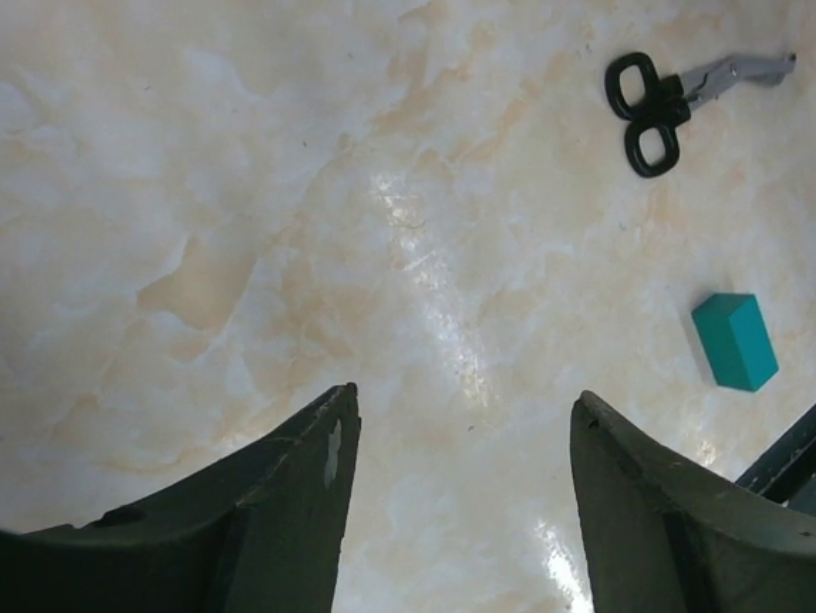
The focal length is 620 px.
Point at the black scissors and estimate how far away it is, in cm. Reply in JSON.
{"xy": [685, 91], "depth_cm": 32.9}
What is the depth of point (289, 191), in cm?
23.5
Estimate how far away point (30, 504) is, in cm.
20.2
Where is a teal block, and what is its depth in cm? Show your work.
Pixel: (727, 319)
Edges: (719, 293), (753, 391)
Apparent size = sqrt((753 - 719)^2 + (391 - 293)^2) = 104 px
Real size: about 5.7 cm
Distance = focal length * real size / apparent size = 620 * 5.7 / 104 = 34.0 cm
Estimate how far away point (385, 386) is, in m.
0.260
